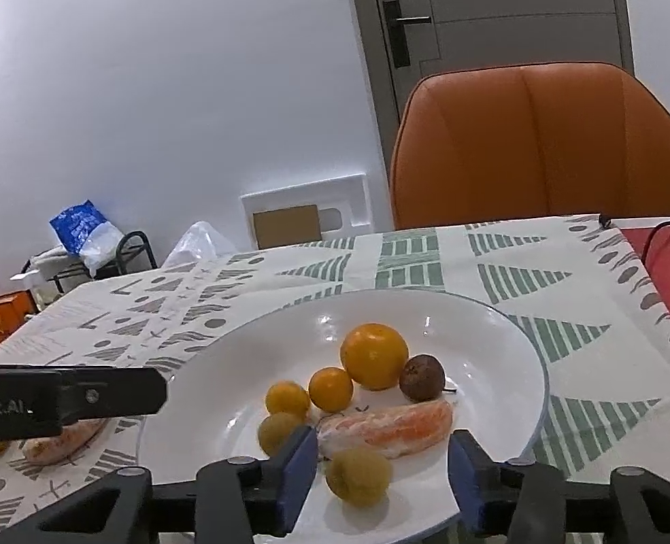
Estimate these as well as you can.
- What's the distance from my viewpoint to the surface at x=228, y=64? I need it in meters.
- ~1.68 m
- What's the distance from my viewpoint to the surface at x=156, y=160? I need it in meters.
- ~1.87 m
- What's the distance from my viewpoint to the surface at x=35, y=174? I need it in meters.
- ~2.00 m
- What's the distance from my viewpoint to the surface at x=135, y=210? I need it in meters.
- ~1.97 m
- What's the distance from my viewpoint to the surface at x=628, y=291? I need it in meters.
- ~0.31 m
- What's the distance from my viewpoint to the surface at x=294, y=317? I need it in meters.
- ~0.33 m
